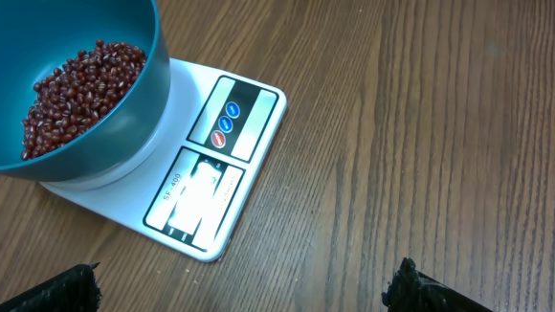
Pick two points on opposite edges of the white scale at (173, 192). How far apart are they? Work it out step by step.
Physical size ≈ 15.0 cm
Edges: (128, 227), (203, 66)
Size in pixels = √((203 − 128)² + (227 − 66)²) = 178 px
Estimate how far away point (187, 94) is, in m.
0.266
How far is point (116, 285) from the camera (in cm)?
23.5
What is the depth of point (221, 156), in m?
0.243
